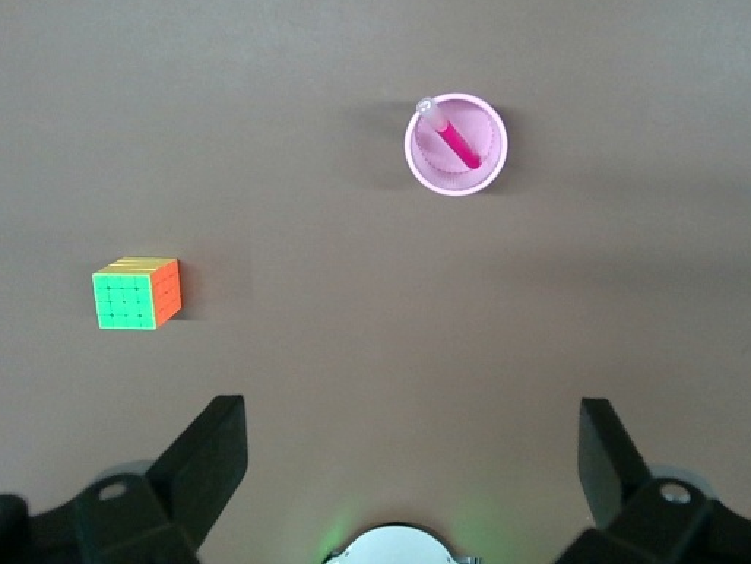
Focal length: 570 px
Along the approach axis only, how far from the fingertips to the pink marker? In cm, please. Tell me briefly.
About 32.8 cm along the axis.
you're the gripper. is the pink cup less than 20 cm from your fingertips?
No.
